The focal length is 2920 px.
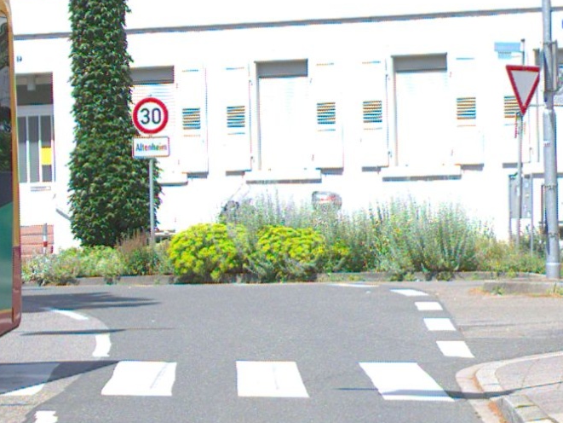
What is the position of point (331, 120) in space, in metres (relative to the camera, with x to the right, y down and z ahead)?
(0.87, -1.57, 50.75)

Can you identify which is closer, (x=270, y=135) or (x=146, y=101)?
(x=146, y=101)

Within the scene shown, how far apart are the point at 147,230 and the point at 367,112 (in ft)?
18.3

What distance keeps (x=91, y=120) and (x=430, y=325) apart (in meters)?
24.6

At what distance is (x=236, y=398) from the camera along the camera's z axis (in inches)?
793

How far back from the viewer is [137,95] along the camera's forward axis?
4652cm

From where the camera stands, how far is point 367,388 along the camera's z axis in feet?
69.8

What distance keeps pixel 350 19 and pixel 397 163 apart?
2.62 m

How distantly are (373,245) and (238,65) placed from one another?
366 inches

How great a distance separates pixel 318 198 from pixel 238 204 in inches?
269

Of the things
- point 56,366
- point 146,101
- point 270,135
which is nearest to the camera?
point 56,366

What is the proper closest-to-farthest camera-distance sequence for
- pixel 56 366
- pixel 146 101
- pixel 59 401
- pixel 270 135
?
pixel 59 401
pixel 56 366
pixel 146 101
pixel 270 135

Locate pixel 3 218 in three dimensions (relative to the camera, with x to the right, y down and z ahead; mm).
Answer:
(-2048, 55, 21574)

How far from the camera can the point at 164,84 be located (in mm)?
52050

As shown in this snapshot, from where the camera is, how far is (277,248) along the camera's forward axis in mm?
43304

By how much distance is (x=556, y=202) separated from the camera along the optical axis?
42070mm

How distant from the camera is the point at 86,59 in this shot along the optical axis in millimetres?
52269

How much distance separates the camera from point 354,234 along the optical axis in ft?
141

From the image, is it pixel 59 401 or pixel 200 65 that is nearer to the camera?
pixel 59 401

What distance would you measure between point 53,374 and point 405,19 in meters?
28.0

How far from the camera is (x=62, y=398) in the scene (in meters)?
19.9

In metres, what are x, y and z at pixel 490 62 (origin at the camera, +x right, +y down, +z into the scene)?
(3.54, -2.49, 49.33)

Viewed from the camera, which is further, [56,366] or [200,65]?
[200,65]
